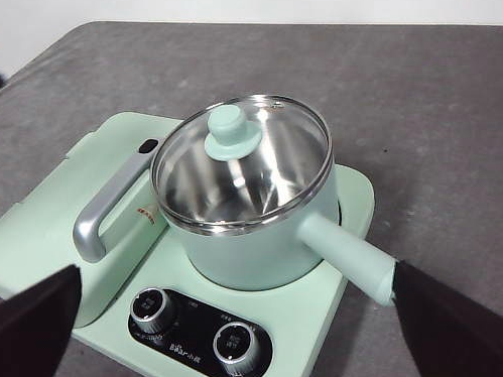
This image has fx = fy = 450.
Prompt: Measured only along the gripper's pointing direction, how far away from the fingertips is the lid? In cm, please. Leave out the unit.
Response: 24.1

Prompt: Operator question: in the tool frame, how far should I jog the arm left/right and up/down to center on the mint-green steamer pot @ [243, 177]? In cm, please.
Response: right by 0.5, down by 6.9

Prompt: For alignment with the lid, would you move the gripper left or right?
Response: right

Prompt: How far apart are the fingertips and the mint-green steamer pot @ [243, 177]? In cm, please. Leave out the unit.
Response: 24.9

